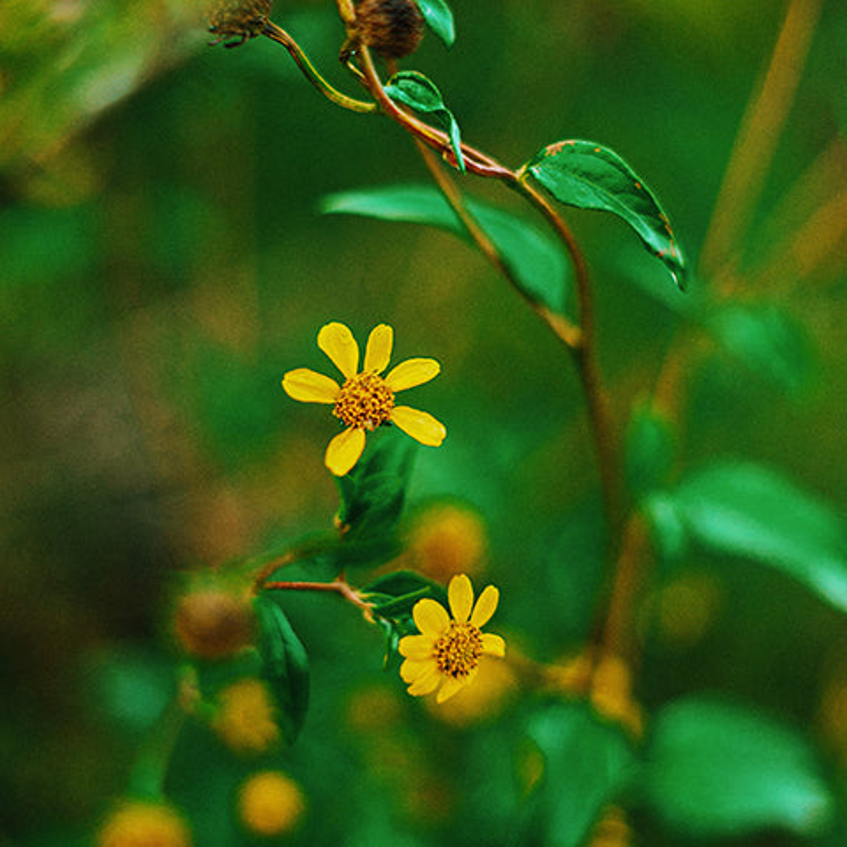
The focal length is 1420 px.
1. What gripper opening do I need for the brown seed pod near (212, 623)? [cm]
1.5 centimetres
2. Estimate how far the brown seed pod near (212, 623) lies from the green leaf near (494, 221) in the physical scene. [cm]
10.2 centimetres
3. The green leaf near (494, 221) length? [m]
0.052 metres
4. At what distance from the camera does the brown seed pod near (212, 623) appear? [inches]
10.8 inches
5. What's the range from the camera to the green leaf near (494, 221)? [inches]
11.8 inches
